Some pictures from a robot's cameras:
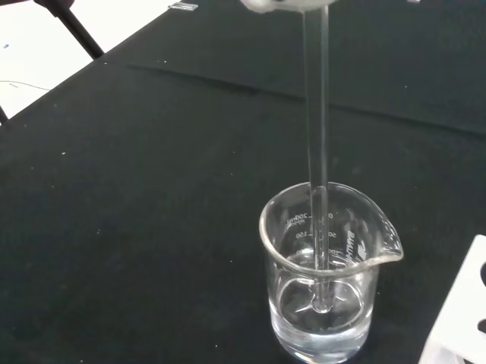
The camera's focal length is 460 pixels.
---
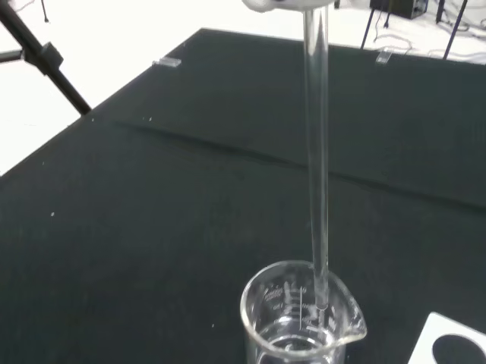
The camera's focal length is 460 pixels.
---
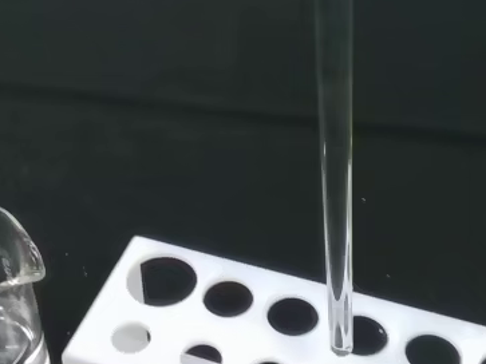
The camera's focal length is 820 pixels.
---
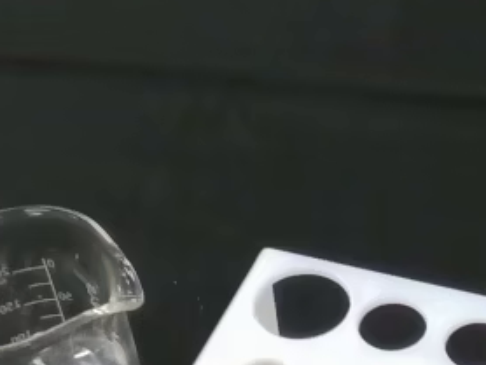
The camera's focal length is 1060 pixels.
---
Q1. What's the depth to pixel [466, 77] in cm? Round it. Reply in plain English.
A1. Roughly 58 cm from the viewpoint.

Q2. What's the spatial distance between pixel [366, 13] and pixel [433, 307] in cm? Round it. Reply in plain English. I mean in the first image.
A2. It's about 48 cm.

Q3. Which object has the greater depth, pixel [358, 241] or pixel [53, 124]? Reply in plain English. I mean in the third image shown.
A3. The farther one is pixel [53, 124].

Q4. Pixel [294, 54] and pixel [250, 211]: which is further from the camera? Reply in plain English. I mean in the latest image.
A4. It's pixel [294, 54].

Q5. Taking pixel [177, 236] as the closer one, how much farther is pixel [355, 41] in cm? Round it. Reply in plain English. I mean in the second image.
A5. Depth difference is 200 cm.

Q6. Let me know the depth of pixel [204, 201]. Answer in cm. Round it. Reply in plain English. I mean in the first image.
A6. 41 cm.

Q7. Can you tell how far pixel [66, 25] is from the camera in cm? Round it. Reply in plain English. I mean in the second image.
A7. 277 cm, roughly.

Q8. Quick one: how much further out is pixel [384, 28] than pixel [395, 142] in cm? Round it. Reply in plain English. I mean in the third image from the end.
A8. About 204 cm further away.

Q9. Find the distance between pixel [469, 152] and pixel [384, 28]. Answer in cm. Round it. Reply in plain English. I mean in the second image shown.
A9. It comes to 228 cm.

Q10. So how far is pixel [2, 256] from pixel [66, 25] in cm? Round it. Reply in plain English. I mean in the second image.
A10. My estimate is 265 cm.

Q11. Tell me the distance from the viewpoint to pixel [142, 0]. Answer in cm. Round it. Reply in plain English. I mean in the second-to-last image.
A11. Looks like 71 cm.

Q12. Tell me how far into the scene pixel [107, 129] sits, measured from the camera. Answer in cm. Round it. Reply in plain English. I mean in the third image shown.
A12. It's 58 cm away.

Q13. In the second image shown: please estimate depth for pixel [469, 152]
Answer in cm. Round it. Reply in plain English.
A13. 55 cm, roughly.

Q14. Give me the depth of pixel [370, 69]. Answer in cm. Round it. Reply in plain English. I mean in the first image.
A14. Roughly 55 cm.

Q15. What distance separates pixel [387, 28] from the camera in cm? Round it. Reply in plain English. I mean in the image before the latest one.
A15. 68 cm, roughly.

